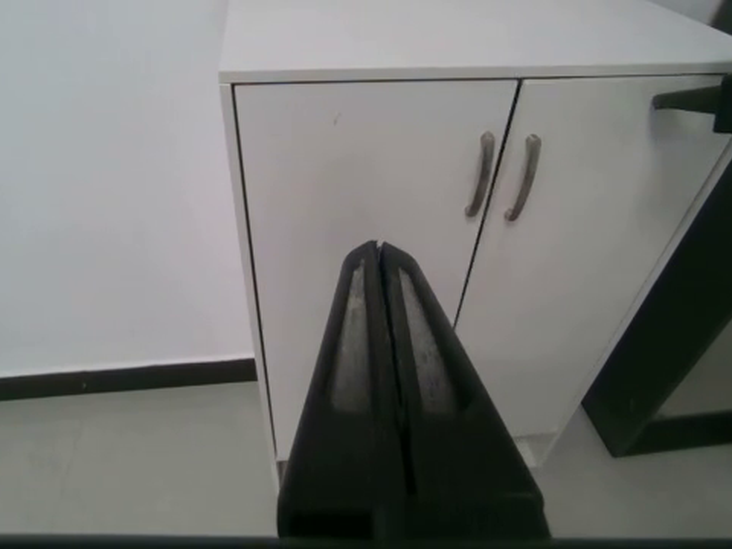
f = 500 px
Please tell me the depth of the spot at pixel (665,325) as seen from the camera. About 823 mm from the camera.
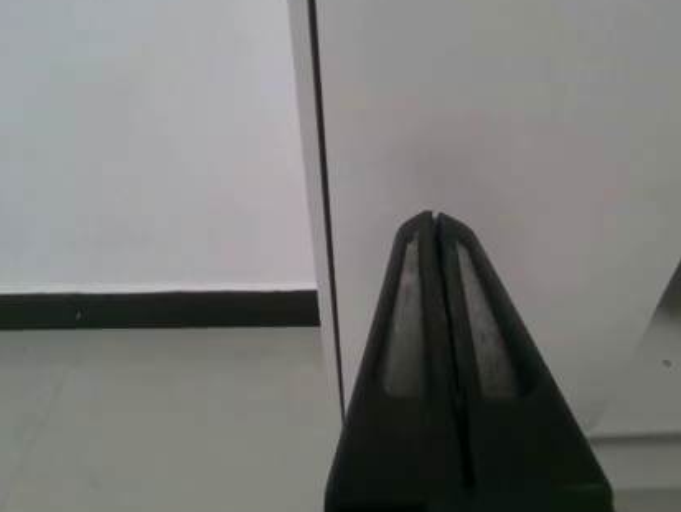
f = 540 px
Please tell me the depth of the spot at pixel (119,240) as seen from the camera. About 696 mm from the camera.
